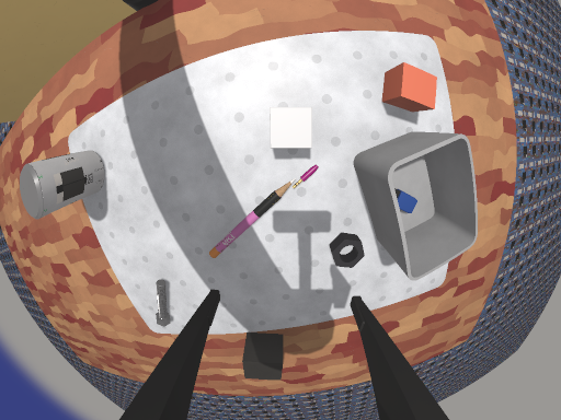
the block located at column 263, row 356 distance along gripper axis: 8 cm.
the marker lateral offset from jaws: Left by 4 cm.
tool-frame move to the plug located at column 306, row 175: Right by 2 cm, up by 7 cm, forward by 12 cm.
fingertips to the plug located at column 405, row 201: Right by 15 cm, up by 4 cm, forward by 11 cm.
